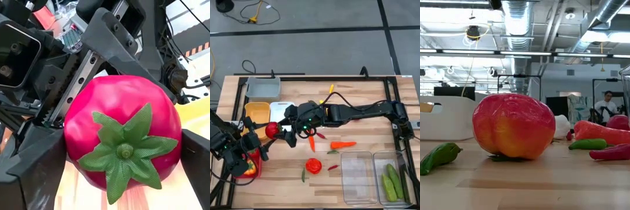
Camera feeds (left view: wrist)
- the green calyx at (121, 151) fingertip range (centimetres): 2.7
